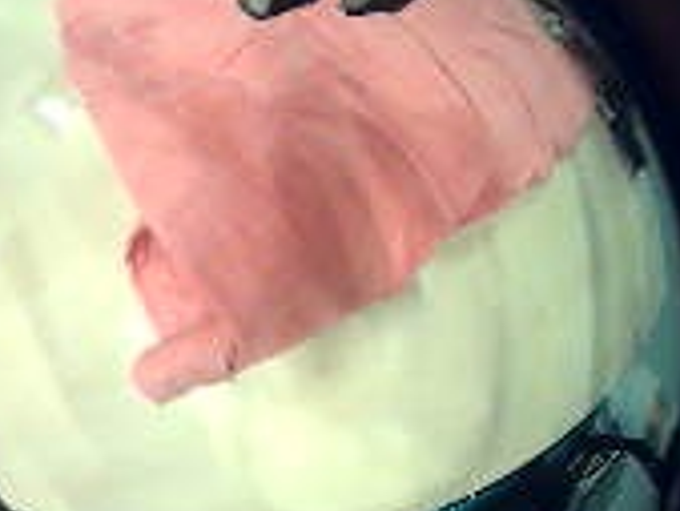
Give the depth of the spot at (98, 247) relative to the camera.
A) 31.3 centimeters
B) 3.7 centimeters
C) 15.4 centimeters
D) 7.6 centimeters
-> C
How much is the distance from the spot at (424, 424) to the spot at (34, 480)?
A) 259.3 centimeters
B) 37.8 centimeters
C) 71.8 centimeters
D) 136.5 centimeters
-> B
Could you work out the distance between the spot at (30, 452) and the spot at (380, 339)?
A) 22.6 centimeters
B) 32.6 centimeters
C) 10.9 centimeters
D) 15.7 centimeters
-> B
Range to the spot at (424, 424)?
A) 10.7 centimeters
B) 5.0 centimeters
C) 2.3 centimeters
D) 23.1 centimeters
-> D
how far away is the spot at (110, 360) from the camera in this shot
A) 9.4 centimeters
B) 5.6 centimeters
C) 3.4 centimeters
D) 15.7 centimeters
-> D
